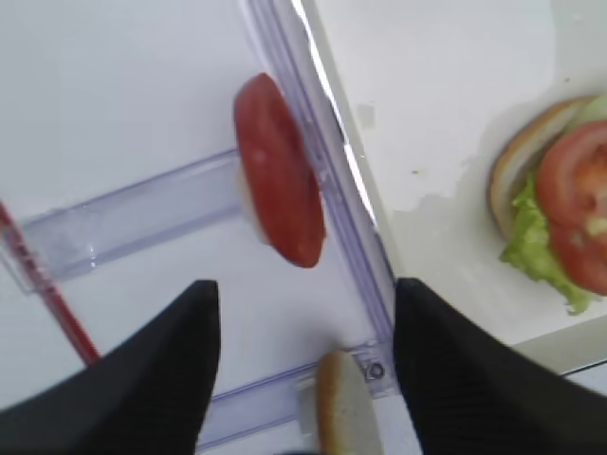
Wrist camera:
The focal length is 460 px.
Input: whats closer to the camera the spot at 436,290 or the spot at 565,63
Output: the spot at 565,63
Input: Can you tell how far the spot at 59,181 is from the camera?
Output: 240 millimeters
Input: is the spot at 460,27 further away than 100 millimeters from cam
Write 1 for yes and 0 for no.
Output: 1
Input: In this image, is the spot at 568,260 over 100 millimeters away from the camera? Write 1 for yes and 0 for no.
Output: 1
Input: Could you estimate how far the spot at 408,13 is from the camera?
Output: 218 millimeters
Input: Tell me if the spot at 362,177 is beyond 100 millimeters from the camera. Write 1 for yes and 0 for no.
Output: 1
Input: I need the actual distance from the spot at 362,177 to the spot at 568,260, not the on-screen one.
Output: 107 millimeters
